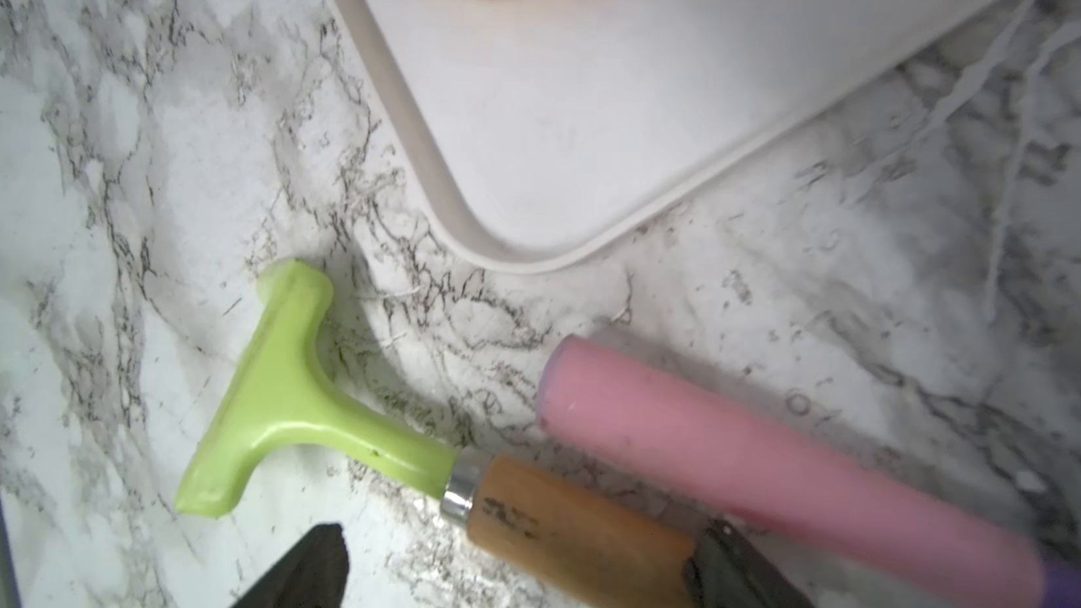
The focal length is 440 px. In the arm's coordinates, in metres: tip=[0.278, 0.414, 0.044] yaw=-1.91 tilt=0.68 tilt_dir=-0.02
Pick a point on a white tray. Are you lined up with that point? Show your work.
White tray: at (587, 126)
Spot straight below the gripper: (529, 540)
Error right in the picture ≈ 0.014 m
Error up in the picture ≈ 0.107 m
Picture right, in the arm's axes = (cos(yaw), sin(yaw)) = (cos(-1.91), sin(-1.91)) = (-0.333, -0.943)
Picture up, in the arm's axes = (-sin(yaw), cos(yaw)) = (0.943, -0.333)
Move = error right × picture right + error up × picture up = 0.014 × (-0.333, -0.943) + 0.107 × (0.943, -0.333) = (0.096, -0.049) m
New position = tip + move = (0.278, 0.414) + (0.096, -0.049) = (0.374, 0.365) m
Length of the move = √(0.096² + (-0.049)²) = 0.108 m
Lined up (within 0.02 m)? 0.108 ≥ 0.02, so no
